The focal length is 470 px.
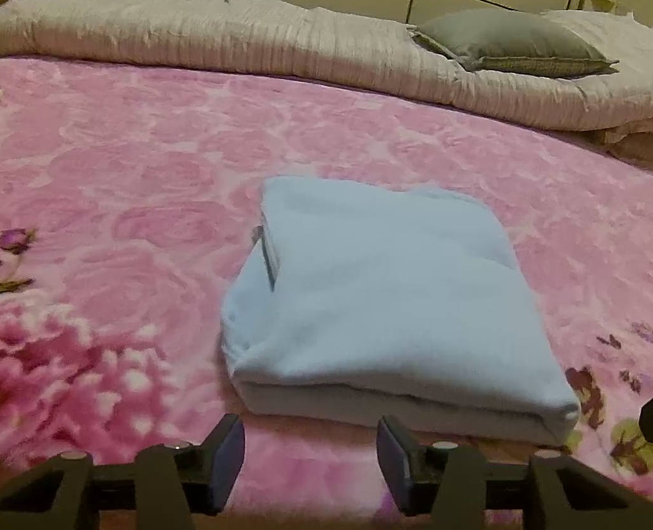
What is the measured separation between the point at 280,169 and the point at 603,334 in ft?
1.376

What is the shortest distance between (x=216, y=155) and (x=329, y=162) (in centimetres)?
15.2

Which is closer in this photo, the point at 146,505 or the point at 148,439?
the point at 146,505

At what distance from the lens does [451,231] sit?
1.371 feet

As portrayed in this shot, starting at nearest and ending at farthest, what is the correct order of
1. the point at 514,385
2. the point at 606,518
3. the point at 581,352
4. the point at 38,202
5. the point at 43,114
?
the point at 606,518 < the point at 514,385 < the point at 581,352 < the point at 38,202 < the point at 43,114

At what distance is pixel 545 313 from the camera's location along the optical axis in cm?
41.2

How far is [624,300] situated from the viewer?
0.460 m

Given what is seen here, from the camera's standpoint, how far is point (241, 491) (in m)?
0.234

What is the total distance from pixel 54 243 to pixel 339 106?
58.9cm

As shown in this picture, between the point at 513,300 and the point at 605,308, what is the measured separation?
0.595 ft

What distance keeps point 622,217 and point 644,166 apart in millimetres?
494

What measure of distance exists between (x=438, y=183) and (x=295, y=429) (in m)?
0.458

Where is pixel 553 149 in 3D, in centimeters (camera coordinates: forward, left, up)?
(89.7, -48.7, 25.8)

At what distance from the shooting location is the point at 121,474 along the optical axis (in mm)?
81

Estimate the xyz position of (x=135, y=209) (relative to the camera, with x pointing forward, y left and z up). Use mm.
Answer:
(442, 192, 60)

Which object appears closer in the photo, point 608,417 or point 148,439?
point 148,439

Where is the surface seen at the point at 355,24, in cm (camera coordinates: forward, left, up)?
(109.3, -7.9, 62.7)

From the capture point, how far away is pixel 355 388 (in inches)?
11.03

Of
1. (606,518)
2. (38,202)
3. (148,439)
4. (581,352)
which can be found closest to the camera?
(606,518)

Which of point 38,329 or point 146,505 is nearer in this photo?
point 146,505

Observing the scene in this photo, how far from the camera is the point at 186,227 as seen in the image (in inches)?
16.80

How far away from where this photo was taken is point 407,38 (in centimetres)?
107.7

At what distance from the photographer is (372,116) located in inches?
32.05
